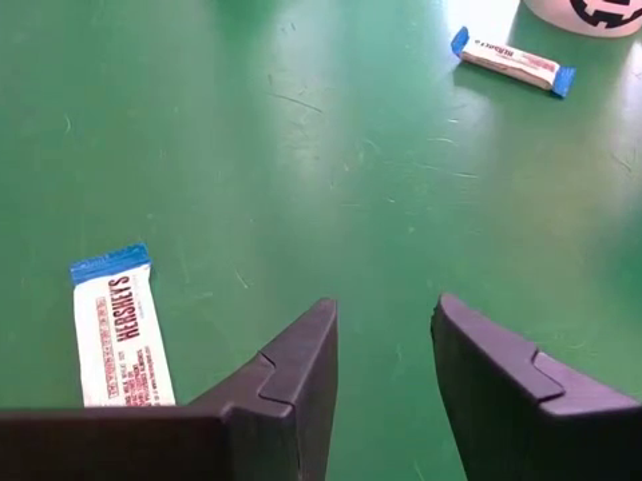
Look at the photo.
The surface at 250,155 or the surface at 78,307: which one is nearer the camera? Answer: The surface at 78,307 sits closer.
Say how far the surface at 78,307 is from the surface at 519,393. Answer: 18.3 cm
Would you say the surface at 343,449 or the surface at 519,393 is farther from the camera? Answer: The surface at 343,449 is farther.
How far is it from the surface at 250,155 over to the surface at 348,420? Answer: About 15.7 cm apart.
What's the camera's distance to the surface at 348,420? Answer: The camera is 17.0 cm from the surface at 348,420.
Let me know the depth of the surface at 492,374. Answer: 6.8 cm.
